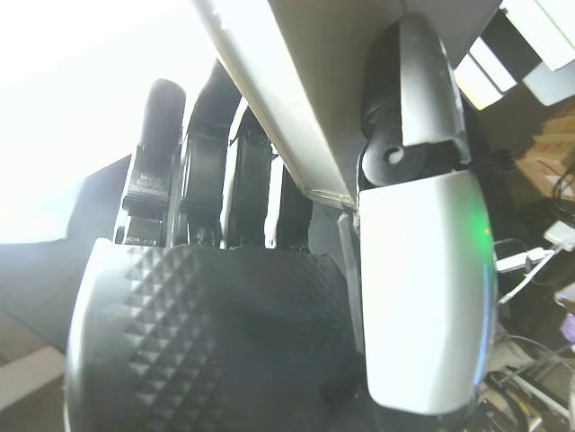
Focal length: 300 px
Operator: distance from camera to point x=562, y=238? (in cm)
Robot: Depth: 84.6 centimeters.
